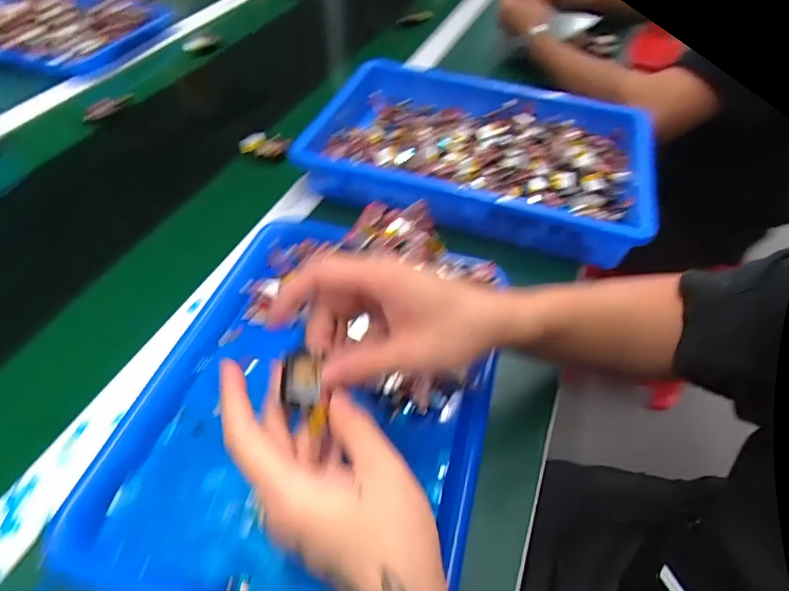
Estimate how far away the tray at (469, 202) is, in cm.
57.2
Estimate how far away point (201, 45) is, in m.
0.785
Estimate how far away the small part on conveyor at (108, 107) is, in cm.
65.3
